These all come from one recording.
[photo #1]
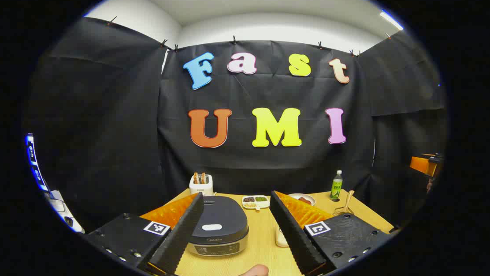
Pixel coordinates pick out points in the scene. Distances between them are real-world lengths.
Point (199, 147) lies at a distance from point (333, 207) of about 36.5 inches.
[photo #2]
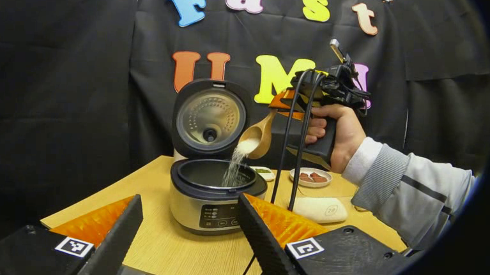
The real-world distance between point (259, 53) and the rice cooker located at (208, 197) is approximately 34.9 inches.
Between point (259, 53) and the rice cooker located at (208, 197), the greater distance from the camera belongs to point (259, 53).
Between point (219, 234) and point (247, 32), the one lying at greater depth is point (247, 32).
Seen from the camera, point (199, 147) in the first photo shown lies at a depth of 35.7 inches.
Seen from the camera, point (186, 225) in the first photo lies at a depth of 3.1 inches.
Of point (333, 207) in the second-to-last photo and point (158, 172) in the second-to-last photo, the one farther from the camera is point (158, 172) in the second-to-last photo.
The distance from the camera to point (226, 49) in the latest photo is 38.1 inches.
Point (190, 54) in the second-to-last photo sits 36.1 inches from the camera.
